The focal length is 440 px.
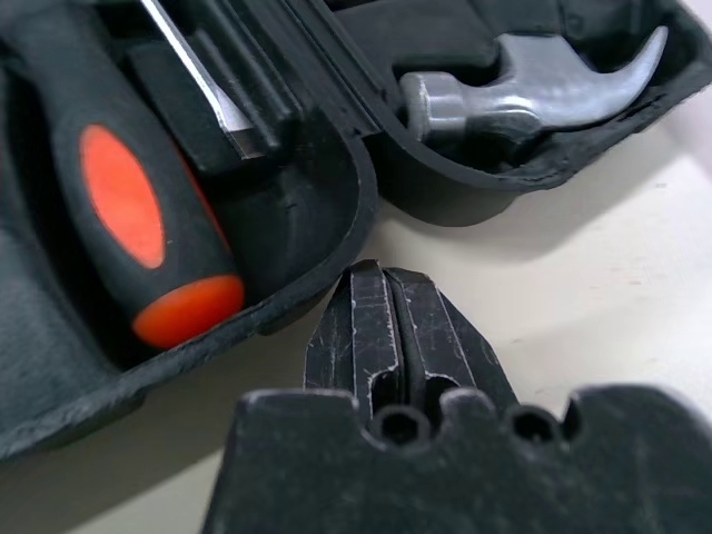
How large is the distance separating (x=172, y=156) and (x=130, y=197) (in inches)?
0.60

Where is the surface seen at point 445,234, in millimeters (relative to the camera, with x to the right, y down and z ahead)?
(26, -9, 124)

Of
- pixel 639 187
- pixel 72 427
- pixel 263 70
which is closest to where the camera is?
pixel 72 427

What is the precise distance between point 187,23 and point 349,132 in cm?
6.0

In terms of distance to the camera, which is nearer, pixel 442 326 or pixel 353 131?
pixel 442 326

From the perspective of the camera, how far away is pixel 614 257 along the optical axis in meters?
0.13

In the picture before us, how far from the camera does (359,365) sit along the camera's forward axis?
67 mm

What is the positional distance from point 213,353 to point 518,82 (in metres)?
0.11

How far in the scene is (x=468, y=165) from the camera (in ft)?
0.43

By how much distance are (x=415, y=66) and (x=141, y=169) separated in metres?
0.08

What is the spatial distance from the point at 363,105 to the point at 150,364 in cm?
7.7

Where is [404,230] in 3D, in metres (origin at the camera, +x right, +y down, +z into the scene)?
(0.015, -0.010, 0.121)

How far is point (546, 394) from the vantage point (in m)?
0.11

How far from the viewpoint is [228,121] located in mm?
109

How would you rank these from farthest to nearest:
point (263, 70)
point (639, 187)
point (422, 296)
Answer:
point (639, 187)
point (263, 70)
point (422, 296)

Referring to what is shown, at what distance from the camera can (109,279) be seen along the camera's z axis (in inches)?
3.26

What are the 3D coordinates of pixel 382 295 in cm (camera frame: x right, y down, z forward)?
(0.6, 0.6, 9.0)

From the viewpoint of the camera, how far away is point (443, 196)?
115 millimetres

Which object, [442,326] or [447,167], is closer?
[442,326]

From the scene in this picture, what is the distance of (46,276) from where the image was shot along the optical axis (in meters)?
0.08

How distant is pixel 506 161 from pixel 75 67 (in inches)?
4.57

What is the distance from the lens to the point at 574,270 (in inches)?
5.01

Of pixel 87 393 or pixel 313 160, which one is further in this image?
pixel 313 160
